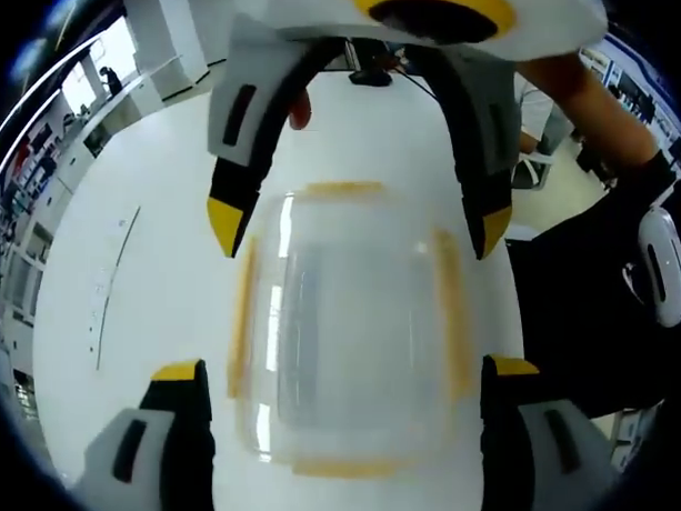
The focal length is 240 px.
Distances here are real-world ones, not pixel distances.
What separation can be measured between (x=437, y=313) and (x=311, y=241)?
0.149 metres

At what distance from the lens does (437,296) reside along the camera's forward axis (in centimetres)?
21.7

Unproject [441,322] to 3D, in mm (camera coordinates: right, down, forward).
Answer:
(98, 65, 206)

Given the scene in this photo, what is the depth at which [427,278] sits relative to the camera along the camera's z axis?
22.6cm

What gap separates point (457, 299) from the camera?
0.214 meters

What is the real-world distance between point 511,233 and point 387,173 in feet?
1.240

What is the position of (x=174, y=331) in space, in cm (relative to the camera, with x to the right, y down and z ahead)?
(-18.8, 8.7, 20.7)

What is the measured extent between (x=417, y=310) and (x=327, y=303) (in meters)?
0.087

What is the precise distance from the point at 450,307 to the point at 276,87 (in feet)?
0.744

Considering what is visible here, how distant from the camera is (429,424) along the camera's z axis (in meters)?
0.162

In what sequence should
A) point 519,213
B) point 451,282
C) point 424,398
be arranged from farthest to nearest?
1. point 519,213
2. point 451,282
3. point 424,398

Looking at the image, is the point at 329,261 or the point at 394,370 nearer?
the point at 394,370

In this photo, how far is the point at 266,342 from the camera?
0.669 feet

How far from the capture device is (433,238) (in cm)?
24.6

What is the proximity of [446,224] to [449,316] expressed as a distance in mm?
107

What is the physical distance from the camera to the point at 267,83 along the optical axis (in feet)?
0.217

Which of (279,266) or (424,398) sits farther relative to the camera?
(279,266)

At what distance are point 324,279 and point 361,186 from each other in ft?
0.412

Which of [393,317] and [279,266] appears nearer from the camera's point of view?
[393,317]

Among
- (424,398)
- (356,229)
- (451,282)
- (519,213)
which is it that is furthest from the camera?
(519,213)

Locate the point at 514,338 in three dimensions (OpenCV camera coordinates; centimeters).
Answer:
(18.8, 9.0, 18.9)

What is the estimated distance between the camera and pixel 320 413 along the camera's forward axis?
174 millimetres

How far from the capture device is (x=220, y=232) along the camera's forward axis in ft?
0.379
